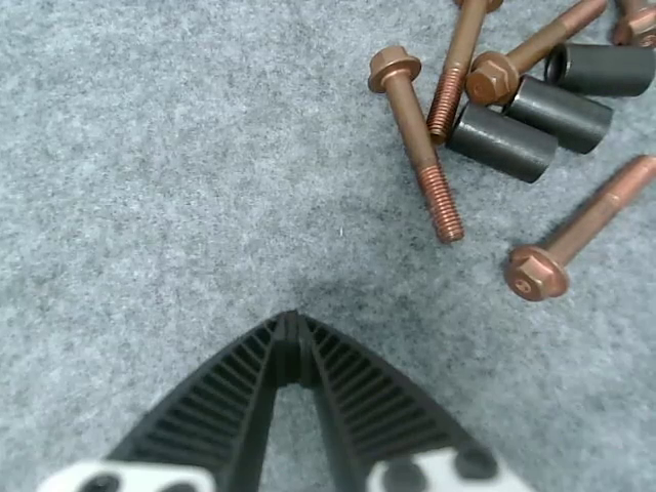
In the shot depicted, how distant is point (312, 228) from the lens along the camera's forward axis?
167 millimetres

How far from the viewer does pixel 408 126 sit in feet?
0.554

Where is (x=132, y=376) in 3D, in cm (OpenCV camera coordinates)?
(-6.2, 4.2, 15.0)

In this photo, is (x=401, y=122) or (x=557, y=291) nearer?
(x=557, y=291)

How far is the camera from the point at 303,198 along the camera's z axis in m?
0.170

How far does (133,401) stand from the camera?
147 mm

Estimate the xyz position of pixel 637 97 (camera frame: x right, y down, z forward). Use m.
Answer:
(0.126, -0.060, 0.187)

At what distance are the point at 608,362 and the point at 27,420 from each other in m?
0.190

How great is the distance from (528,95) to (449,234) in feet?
0.191

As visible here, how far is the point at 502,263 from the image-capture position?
6.50 inches

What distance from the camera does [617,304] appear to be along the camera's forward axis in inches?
6.39

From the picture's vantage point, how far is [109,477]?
0.234 ft

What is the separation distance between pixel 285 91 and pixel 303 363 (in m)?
0.112

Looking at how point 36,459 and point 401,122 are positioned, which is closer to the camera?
point 36,459

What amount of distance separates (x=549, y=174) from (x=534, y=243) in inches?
1.14

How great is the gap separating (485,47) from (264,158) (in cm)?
10.3

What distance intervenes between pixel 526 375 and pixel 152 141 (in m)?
0.157

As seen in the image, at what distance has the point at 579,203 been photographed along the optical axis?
0.567 ft

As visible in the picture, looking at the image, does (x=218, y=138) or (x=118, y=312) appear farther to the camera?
(x=218, y=138)

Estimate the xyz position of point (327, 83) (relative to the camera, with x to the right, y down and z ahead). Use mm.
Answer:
(0, -65, 184)

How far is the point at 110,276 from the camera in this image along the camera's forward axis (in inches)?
6.28
